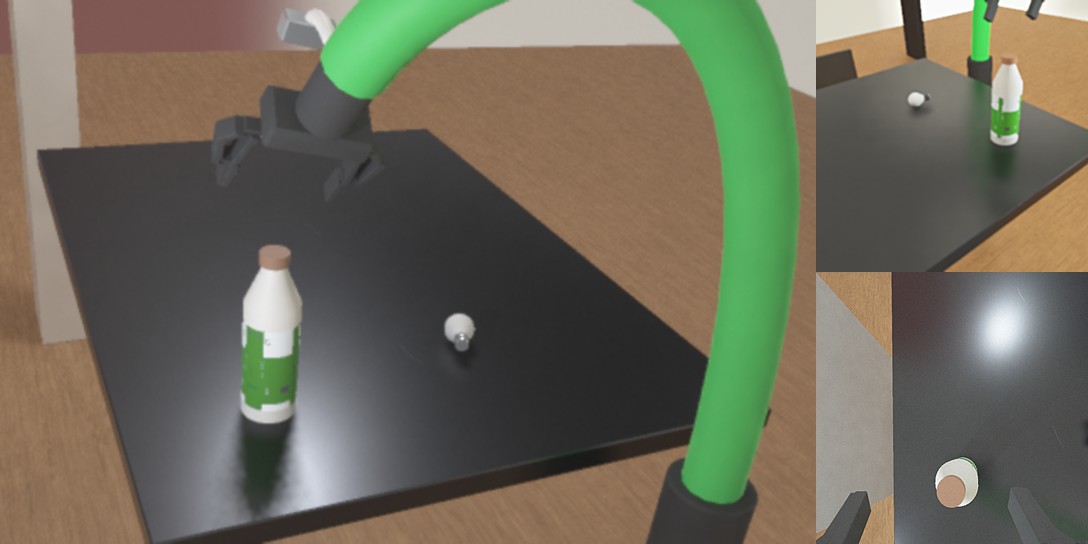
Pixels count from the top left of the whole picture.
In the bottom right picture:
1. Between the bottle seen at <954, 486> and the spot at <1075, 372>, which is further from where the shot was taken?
The spot at <1075, 372>.
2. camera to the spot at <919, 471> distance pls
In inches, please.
~14.5 in.
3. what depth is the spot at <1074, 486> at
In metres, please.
~0.330 m.
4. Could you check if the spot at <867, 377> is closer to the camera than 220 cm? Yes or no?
Yes.
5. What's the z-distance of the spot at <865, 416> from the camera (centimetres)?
~86.7 cm.
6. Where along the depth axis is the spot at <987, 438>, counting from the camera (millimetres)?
~369 mm.
